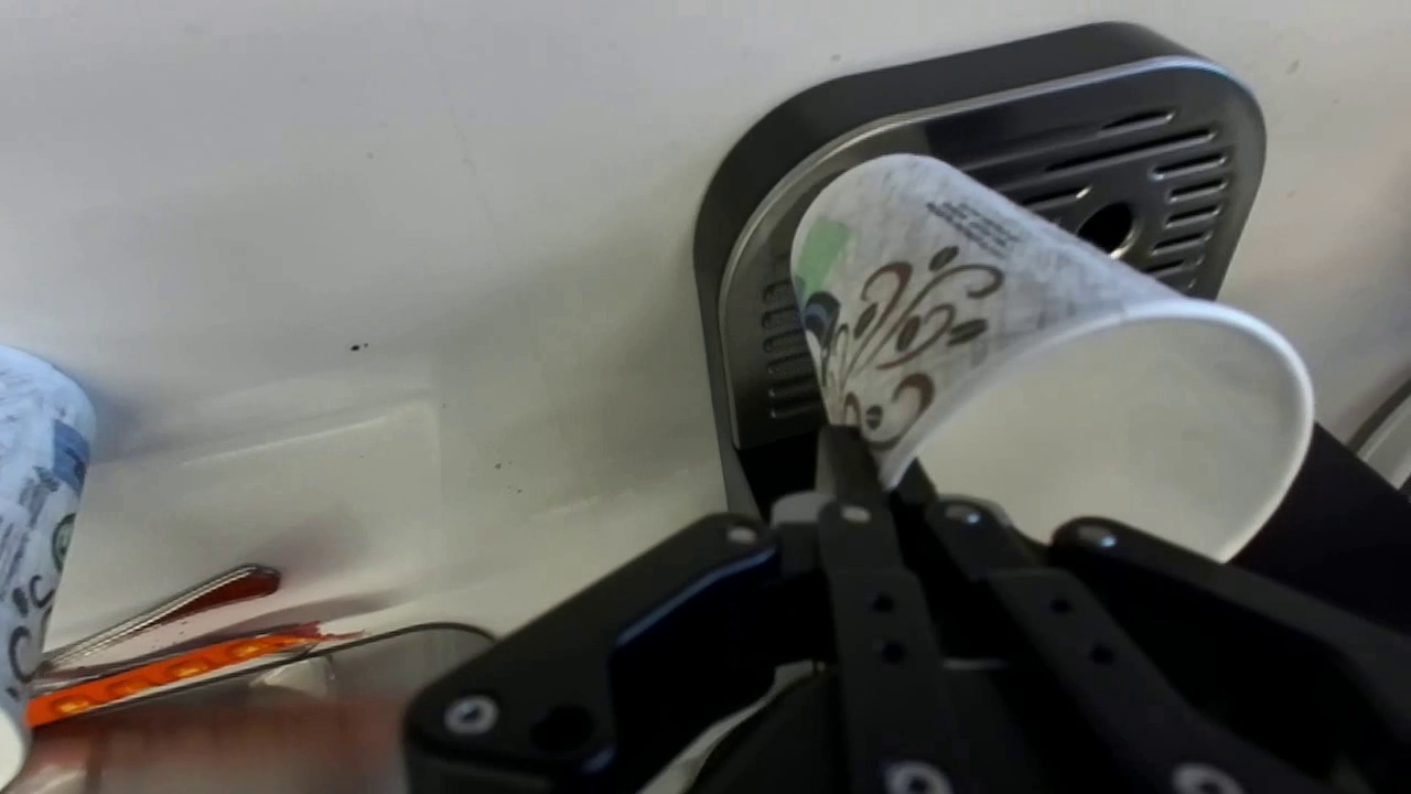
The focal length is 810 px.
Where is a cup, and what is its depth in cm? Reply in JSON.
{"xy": [1085, 395], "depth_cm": 20.1}
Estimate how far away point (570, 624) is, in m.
0.10
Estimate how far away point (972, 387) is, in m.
0.14
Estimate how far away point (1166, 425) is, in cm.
18.8
